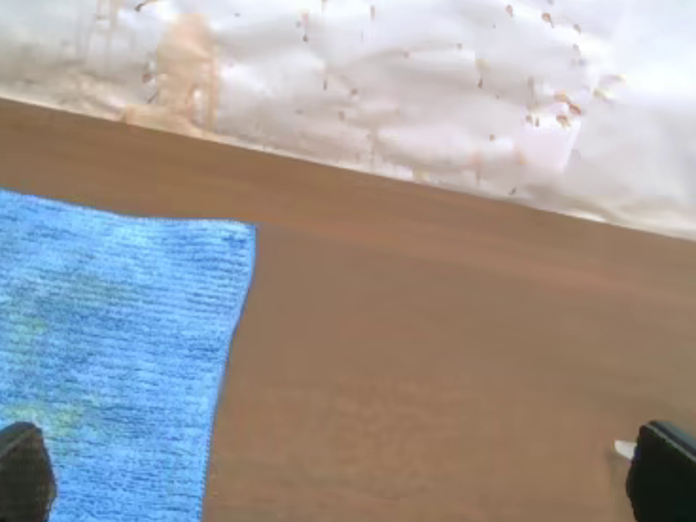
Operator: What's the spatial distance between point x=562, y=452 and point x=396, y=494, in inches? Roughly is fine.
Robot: It comes to 4 inches.
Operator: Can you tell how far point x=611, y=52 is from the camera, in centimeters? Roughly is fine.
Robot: Depth: 58 centimeters.
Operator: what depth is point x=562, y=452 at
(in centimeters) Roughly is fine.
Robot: Around 36 centimeters.
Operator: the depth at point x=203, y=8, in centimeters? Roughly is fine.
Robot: 54 centimeters from the camera.
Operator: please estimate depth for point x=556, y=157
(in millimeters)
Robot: About 627 millimeters from the camera.
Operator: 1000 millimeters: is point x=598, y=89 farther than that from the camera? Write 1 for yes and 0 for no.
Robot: 0
